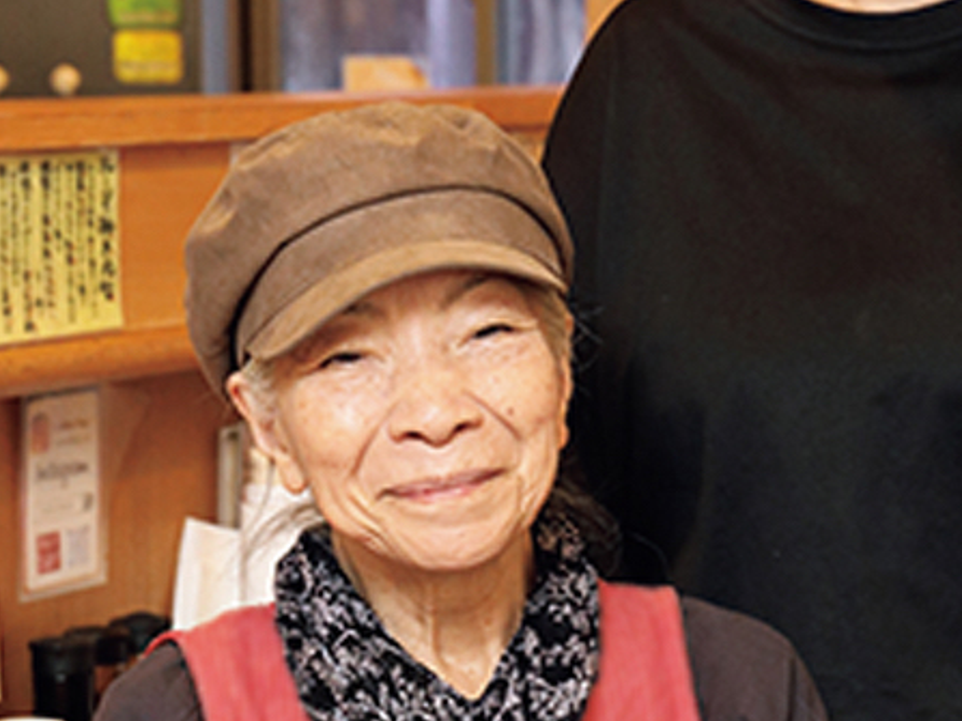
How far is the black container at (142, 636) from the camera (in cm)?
202.7
